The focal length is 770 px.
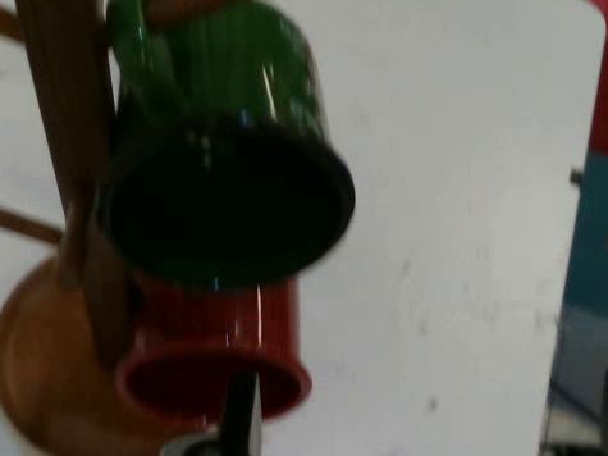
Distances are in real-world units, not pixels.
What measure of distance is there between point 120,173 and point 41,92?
0.118 feet

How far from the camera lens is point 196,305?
37.5 cm

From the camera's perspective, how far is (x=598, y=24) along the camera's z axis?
68.7 cm

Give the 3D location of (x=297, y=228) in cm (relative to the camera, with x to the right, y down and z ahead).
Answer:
(-0.3, 0.0, 30.3)

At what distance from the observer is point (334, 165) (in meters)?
0.262

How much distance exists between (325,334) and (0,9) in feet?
1.024

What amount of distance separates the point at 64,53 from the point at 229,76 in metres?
0.052

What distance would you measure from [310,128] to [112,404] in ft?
0.812

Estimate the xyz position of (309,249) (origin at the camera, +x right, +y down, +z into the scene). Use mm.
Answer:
(2, 8, 304)

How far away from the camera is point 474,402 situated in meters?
0.483

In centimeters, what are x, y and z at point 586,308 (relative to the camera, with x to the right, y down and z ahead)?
(45.3, 12.9, 125.6)

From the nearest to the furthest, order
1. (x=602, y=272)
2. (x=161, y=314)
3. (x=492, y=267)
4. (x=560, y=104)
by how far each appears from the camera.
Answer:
1. (x=161, y=314)
2. (x=492, y=267)
3. (x=560, y=104)
4. (x=602, y=272)

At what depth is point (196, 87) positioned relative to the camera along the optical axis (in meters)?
0.251

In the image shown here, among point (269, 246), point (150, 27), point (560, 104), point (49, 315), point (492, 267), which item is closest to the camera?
point (150, 27)

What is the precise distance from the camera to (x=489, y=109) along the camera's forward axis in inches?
24.52

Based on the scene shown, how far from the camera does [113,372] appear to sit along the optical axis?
0.451m

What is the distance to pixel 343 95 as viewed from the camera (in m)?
0.614

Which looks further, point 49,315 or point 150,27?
point 49,315

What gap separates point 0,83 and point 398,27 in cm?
32.1

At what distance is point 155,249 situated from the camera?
303mm

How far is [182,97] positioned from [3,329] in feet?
0.904

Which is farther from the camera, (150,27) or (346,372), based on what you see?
(346,372)
